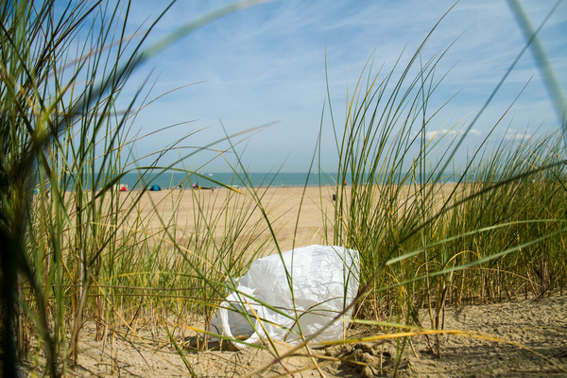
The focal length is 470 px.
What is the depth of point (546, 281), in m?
1.147
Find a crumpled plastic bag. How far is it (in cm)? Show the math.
Pixel: (275, 297)
Opposite edges: (211, 327), (358, 270)
Apparent span = √((358 − 211)² + (327 − 270)²) = 158 px
Actual span ≈ 37.0 cm
Distance = focal length × actual span / apparent span = 470 × 37.0 / 158 = 110.1 cm
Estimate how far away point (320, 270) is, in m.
1.137
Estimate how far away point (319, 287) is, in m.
1.116
